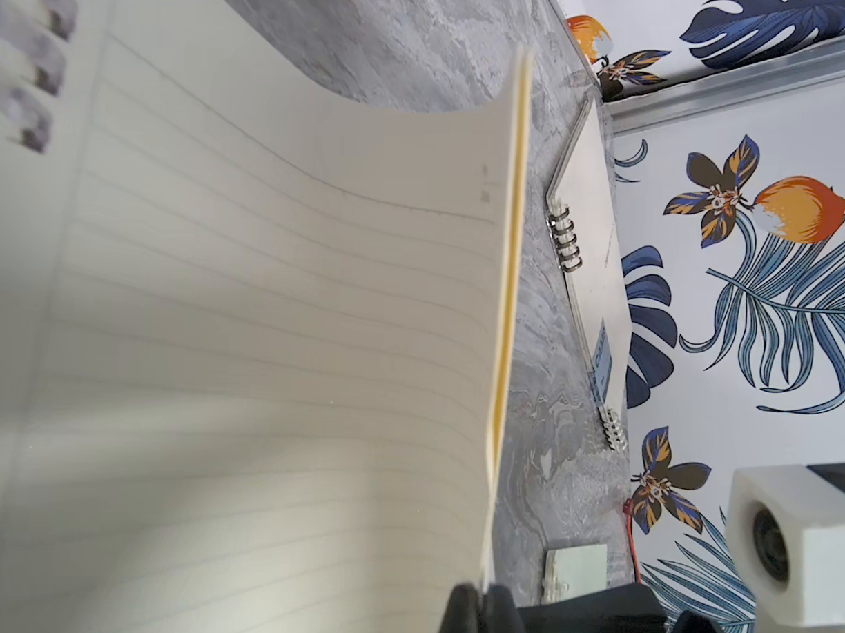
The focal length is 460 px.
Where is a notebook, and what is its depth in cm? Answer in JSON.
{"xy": [584, 276], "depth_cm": 37.9}
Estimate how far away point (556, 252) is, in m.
0.334
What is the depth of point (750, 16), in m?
0.459
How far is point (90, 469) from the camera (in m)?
0.083
